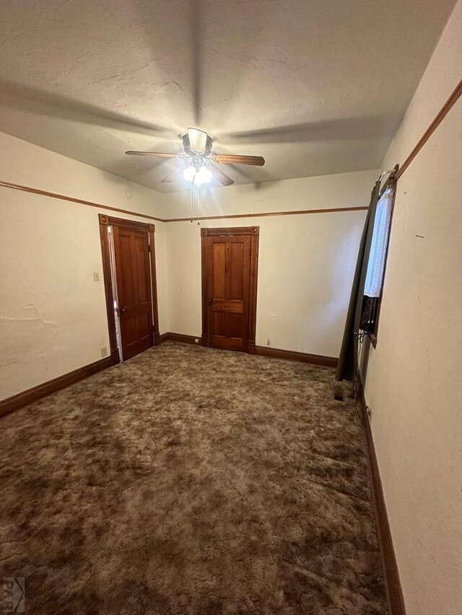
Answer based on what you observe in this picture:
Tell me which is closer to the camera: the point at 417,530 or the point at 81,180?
the point at 417,530

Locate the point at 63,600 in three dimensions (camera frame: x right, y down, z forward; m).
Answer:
(-0.77, 1.34, 1.12)

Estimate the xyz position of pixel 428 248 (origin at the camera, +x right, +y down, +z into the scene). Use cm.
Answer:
(91, -27, 113)

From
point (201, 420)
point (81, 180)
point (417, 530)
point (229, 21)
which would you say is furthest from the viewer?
point (81, 180)

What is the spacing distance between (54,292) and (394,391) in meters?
3.36

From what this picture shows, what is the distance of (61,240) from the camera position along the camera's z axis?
9.29 feet

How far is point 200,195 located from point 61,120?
2194 mm

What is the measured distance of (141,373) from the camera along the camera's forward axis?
3373 mm

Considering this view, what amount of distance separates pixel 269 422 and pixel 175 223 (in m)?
3.55

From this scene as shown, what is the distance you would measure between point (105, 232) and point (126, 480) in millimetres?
2916

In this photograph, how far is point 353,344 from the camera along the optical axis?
2807 millimetres

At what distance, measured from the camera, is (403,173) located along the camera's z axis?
5.68 feet

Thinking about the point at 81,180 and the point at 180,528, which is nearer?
the point at 180,528

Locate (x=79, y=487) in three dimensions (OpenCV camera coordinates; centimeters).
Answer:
(-103, 123, 167)

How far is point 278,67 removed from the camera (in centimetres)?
145

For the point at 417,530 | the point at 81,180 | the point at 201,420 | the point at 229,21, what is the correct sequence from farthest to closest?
the point at 81,180
the point at 201,420
the point at 229,21
the point at 417,530

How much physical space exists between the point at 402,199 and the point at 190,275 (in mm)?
3321

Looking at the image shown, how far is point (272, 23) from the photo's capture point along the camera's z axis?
1179 mm

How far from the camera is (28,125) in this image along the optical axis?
2146 mm

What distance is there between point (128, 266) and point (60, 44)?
8.54 feet

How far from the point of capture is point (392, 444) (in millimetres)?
1389

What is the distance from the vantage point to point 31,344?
2629mm

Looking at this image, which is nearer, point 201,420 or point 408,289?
point 408,289
